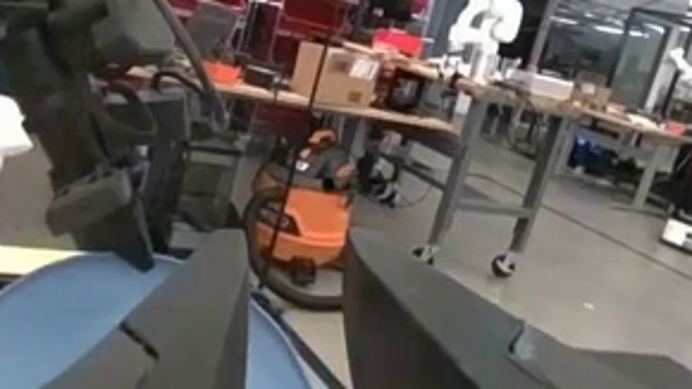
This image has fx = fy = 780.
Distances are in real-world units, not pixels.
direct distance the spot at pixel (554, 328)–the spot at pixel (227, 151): 1.70m
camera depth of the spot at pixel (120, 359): 0.07m
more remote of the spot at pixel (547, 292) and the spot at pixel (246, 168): The spot at pixel (547, 292)
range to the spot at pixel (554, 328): 3.75m
